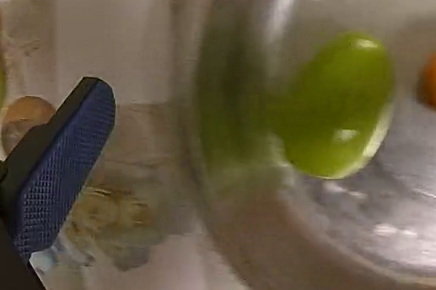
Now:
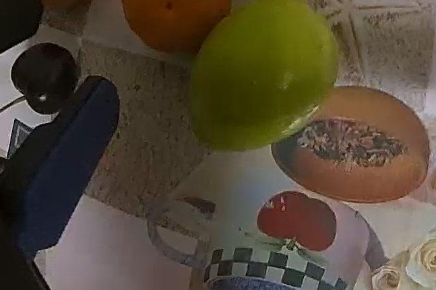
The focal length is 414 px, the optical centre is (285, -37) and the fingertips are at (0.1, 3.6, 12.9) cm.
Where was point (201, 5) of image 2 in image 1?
out of view
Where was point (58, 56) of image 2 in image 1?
out of view
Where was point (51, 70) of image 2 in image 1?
out of view
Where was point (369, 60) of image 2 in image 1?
[29, 78]
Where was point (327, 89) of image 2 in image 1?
out of view
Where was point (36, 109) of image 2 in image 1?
out of view
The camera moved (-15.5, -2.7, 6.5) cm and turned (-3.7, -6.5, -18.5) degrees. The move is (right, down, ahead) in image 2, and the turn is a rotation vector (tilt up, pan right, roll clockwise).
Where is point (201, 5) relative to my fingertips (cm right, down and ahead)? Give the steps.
Match in image 1: out of view, so can't triangulate
Depth by eye ≈ 12.4 cm
Right of the camera = (x - centre x) * depth / focal length = (201 - 285) * 12.4 / 414 = -2.5 cm
Down from the camera = (y - centre y) * depth / focal length = (5 - (-37)) * 12.4 / 414 = 1.3 cm
From the fingertips = (right, down, depth) - fingertips = (-2.5, 1.3, 12.4) - (0.1, 3.6, 12.9) = (-2.6, -2.3, -0.5) cm
Between the fingers? no
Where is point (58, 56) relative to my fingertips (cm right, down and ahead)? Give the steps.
Match in image 1: out of view, so can't triangulate
Depth by eye ≈ 13.7 cm
Right of the camera ≈ -8.6 cm
Down from the camera ≈ 3.5 cm
From the fingertips = (right, down, depth) - fingertips = (-8.6, 3.5, 13.7) - (0.1, 3.6, 12.9) = (-8.7, -0.1, 0.8) cm
Between the fingers? no
